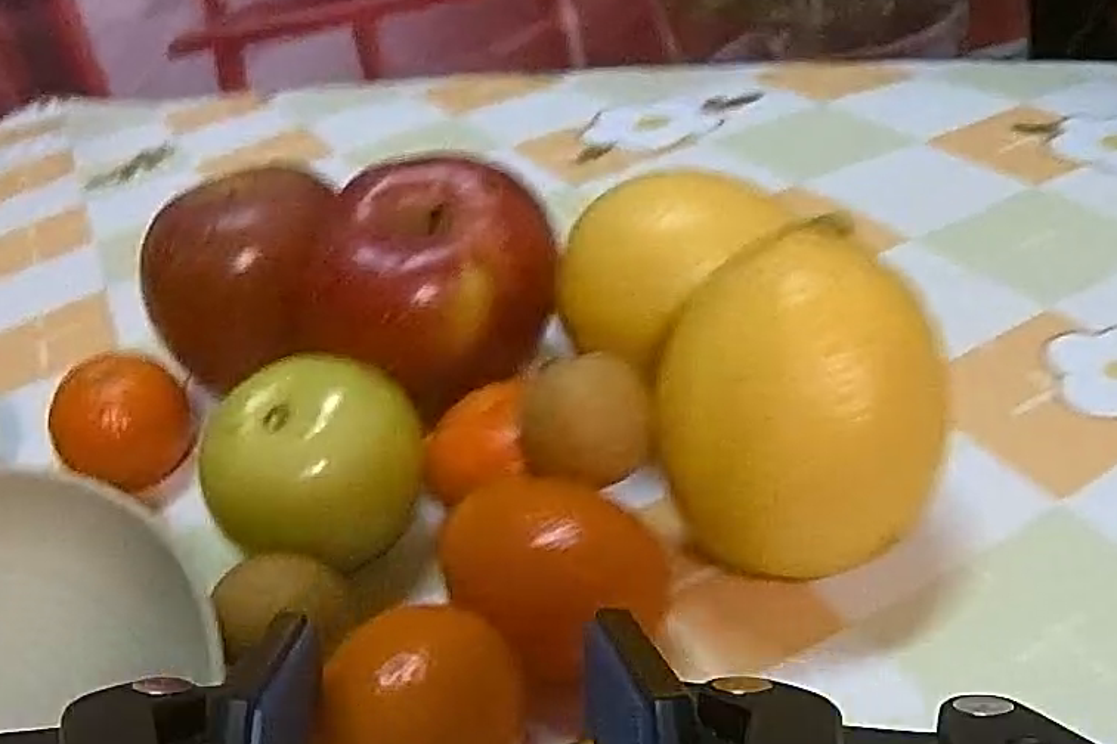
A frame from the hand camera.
### In a mirrored copy of the camera image, which side of the yellow-green fruit at pixel (798, 388) would the green apple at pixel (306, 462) appear on: right or left?
right

### Rotate this image 180 degrees: would the small orange at pixel (421, 701) then appear higher than the yellow-green fruit at pixel (798, 388)?
yes

### Is the yellow-green fruit at pixel (798, 388) closer to the image's left edge than to its right edge?
no

### If the small brown fruit at pixel (585, 408) were turned to face toward the green apple, which way would it face in the image, right or left?
left

### Which should you avoid if you want the larger object, the small brown fruit at pixel (585, 408) or the yellow-green fruit at pixel (798, 388)?
the small brown fruit

### Scanning this photo from bottom to top, which do you reach first, the green apple or the small orange at pixel (421, 701)?
the small orange

